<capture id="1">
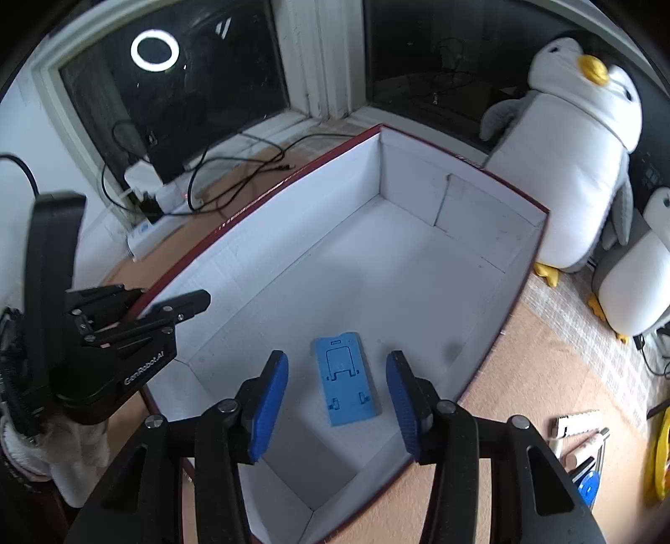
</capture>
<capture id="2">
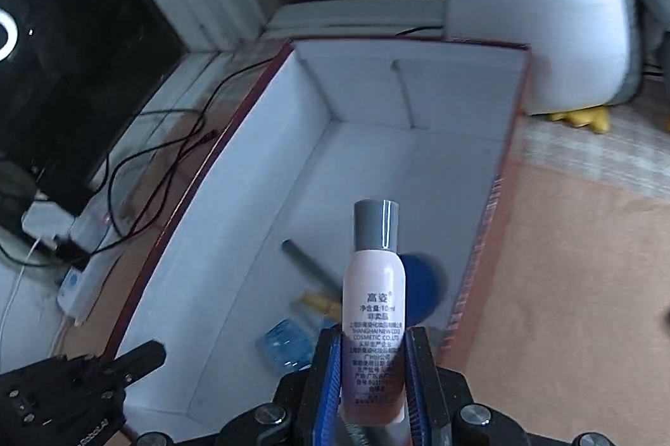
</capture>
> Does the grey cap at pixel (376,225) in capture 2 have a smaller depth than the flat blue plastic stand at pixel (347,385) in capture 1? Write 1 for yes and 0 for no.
1
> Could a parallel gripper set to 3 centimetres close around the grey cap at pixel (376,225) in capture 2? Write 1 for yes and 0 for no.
1
